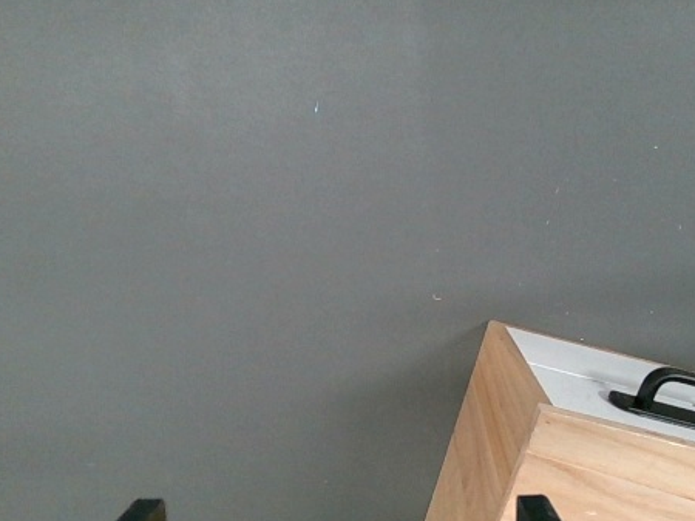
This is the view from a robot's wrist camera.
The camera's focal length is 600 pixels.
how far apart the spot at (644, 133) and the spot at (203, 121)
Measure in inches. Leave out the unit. 15.5
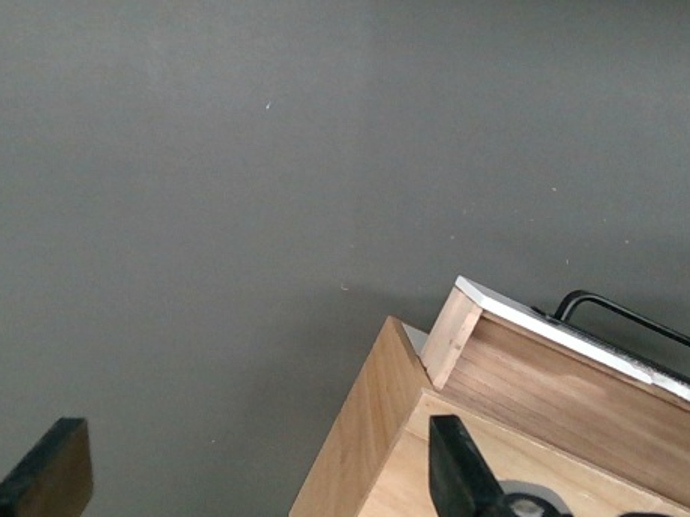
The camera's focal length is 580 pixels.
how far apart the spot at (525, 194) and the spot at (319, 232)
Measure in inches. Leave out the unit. 8.5
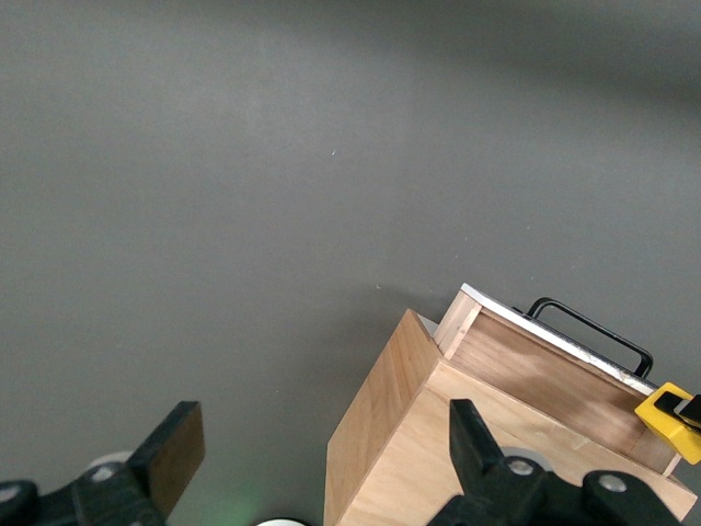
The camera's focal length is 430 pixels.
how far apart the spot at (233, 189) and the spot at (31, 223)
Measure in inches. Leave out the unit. 11.6
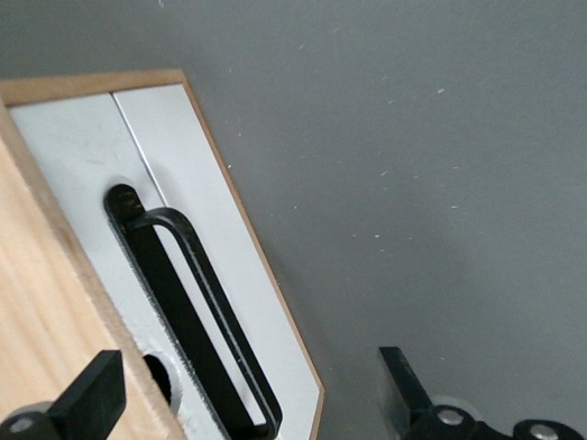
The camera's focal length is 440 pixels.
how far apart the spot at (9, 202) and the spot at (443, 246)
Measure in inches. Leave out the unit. 12.7
